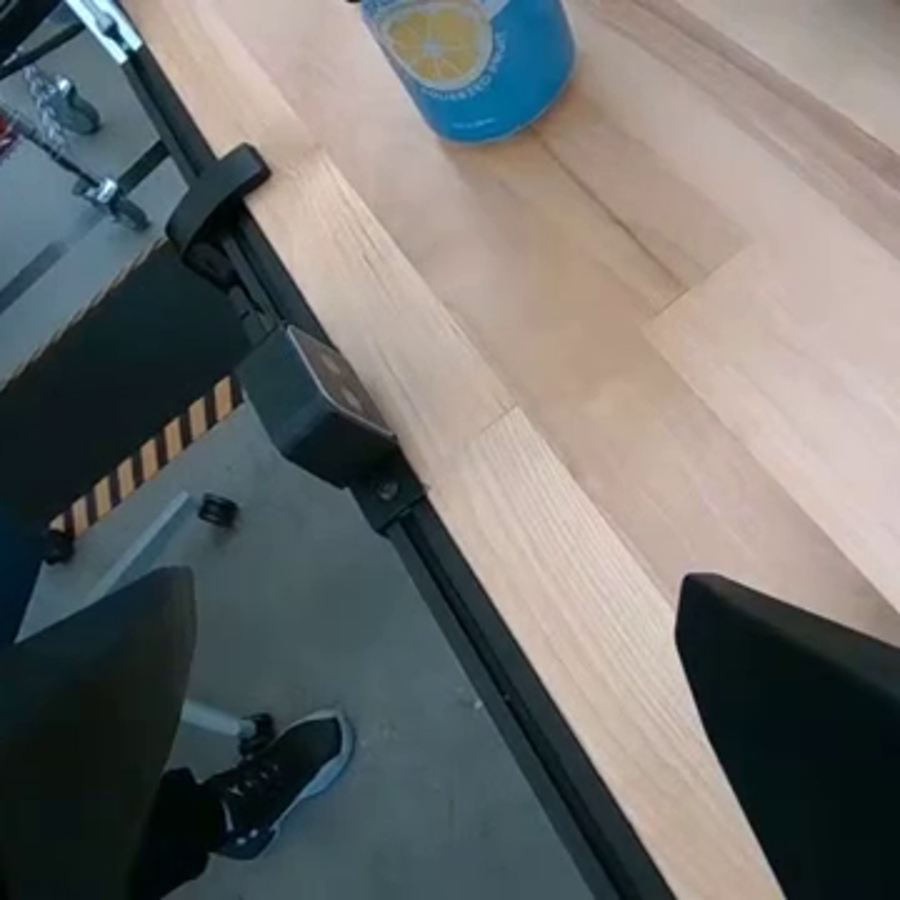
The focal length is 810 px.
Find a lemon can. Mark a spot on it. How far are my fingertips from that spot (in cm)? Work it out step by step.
Where the fingertips would meet: at (441, 590), depth ≈ 10.9 cm
Lemon can: at (478, 51), depth ≈ 28.5 cm
Forward = object depth − fingertip depth = 28.5 − 10.9 = 17.6 cm
Right of the fingertips ≈ 3.1 cm
Down from the fingertips ≈ -16.1 cm
Straight-line distance = √(forward² + right² + down²) = √(17.6² + 3.1² + (-16.1)²) = 24.1 cm
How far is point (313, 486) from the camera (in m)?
1.343
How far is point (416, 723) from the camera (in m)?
1.129
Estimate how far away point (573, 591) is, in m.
0.258
